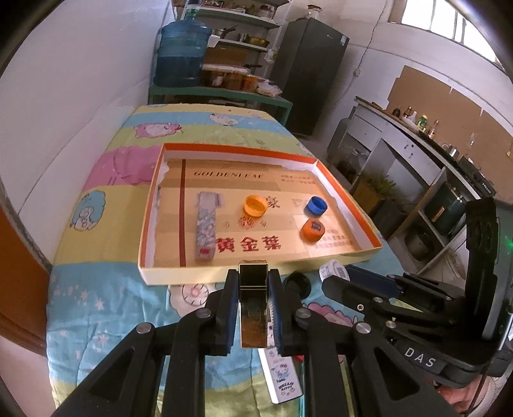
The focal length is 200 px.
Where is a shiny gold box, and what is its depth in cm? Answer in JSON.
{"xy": [253, 305], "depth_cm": 11.2}
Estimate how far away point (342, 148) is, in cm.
143.4
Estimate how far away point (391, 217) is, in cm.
107.2
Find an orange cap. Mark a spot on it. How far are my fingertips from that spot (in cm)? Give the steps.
Where the fingertips would meet: pixel (254, 275), depth ≈ 13.1 cm
Orange cap: pixel (255, 205), depth ≈ 25.8 cm
Forward = object depth − fingertip depth = 25.8 − 13.1 = 12.7 cm
Right of the fingertips ≈ 0.2 cm
Down from the fingertips ≈ -5.9 cm
Total distance = √(forward² + right² + down²) = √(12.7² + 0.2² + (-5.9)²) = 14.0 cm
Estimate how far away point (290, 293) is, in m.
0.095
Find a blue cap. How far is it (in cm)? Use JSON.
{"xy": [316, 205], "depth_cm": 30.3}
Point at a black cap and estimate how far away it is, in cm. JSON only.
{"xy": [298, 284], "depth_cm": 18.8}
